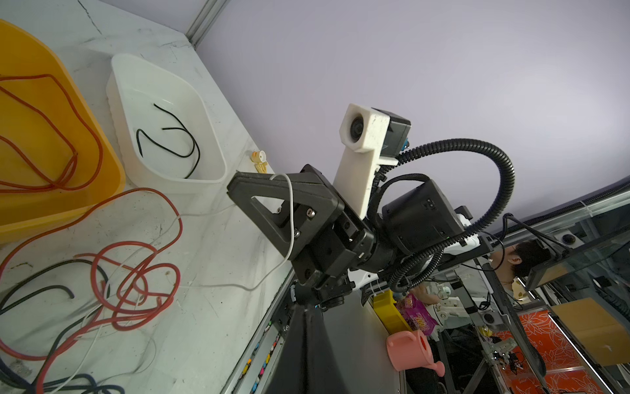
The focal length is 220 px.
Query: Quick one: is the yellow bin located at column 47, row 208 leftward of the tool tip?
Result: yes
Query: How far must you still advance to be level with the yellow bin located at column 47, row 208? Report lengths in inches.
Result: About 6.7 inches along the axis.
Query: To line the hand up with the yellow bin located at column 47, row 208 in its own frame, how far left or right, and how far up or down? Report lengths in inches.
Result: The gripper should go 12.2 inches to the left and 1.8 inches down.
